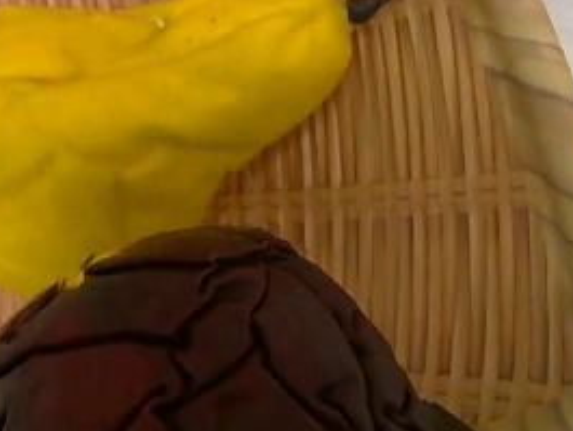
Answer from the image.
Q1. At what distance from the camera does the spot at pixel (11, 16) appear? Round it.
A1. 16 centimeters.

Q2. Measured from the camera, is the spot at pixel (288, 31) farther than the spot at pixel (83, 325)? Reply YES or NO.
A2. YES.

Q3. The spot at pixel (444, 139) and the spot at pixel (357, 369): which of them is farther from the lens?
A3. The spot at pixel (444, 139).

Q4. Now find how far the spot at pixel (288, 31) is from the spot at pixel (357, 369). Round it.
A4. 8 centimeters.

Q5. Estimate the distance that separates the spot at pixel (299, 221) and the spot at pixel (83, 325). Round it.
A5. 9 centimeters.

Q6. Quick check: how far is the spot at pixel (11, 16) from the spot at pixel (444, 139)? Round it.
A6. 8 centimeters.

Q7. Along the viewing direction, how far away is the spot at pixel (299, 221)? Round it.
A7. 19 centimeters.

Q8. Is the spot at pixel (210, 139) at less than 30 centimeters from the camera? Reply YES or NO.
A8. YES.

